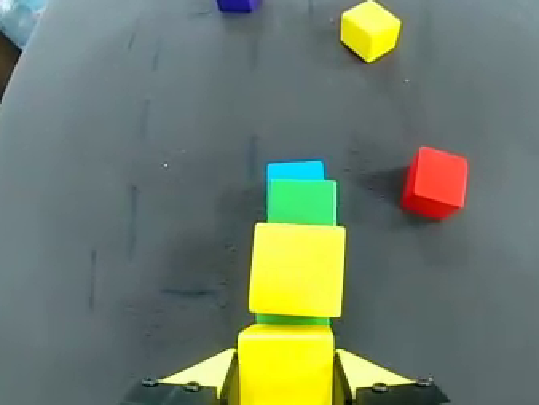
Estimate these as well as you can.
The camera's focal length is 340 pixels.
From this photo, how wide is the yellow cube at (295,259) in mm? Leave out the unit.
30
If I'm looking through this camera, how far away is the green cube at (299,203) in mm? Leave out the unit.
145
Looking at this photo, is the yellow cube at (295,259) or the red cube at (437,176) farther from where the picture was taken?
red cube
